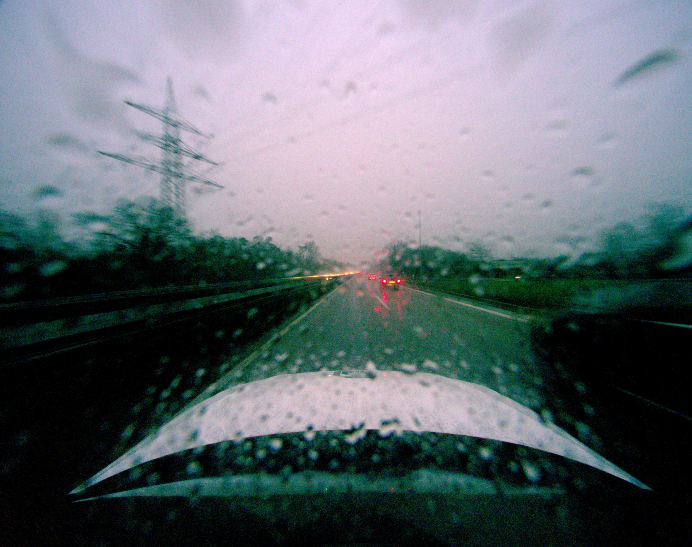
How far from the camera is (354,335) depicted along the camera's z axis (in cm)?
631

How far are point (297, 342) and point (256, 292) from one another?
477cm

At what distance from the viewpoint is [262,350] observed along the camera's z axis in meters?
5.23

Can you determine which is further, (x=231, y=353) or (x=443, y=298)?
(x=443, y=298)

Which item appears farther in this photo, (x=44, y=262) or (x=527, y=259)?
(x=44, y=262)

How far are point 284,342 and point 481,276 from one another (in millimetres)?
11841

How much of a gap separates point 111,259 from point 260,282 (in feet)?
135

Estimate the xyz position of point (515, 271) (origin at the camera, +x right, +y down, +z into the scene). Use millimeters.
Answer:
(8640, -33, 13551)

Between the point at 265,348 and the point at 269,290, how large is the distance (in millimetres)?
6206

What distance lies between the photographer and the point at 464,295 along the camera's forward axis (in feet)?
46.3

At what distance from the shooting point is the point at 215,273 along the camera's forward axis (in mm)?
54336

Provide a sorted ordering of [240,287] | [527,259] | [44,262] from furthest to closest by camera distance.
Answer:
[44,262], [527,259], [240,287]

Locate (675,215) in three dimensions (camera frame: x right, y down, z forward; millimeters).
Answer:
(42356, -7296, 33820)

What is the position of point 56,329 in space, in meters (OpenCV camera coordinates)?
(-3.60, 0.69, 3.17)

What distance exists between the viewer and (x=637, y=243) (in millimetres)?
36124

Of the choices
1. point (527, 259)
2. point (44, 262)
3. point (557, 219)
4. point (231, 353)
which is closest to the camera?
point (231, 353)

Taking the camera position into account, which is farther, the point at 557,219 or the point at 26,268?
the point at 26,268

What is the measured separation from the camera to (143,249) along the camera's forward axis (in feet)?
157

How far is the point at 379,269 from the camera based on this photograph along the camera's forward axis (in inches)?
922

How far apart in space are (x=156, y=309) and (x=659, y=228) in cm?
5464

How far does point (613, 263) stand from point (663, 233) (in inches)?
246

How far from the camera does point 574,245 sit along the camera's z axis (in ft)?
40.6

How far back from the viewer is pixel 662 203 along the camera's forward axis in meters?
34.8
